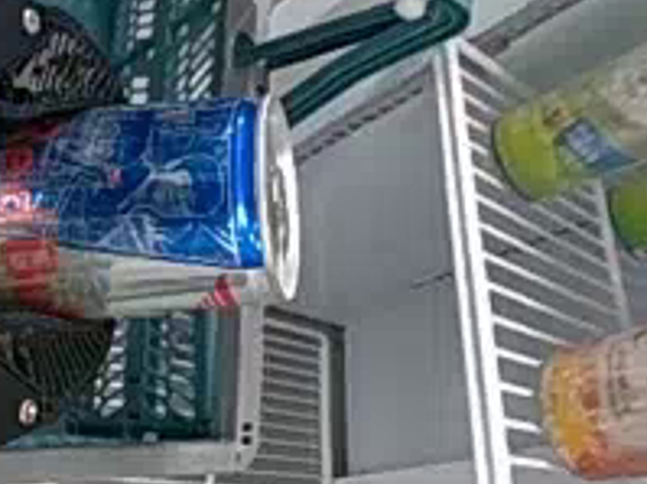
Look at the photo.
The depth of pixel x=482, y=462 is 30.8 cm.
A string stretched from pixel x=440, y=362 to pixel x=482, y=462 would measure 46.0 cm.
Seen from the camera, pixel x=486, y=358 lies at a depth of 32.5 cm.
